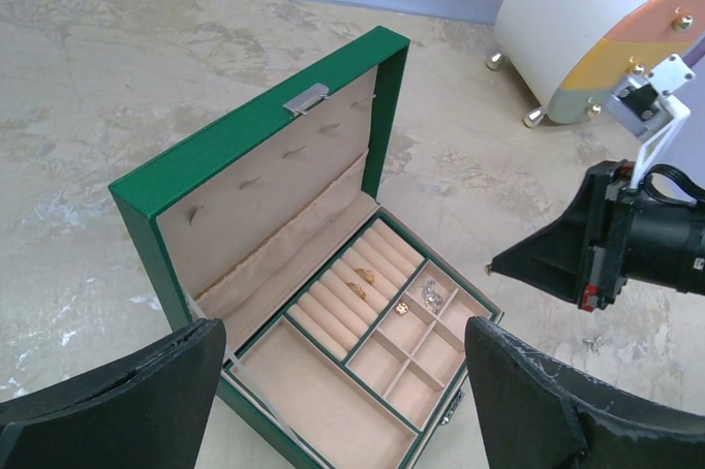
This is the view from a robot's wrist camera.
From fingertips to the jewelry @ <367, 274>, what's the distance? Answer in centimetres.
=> Close to 26.2 centimeters.
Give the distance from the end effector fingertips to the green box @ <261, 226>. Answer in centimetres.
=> approx 18.9 centimeters
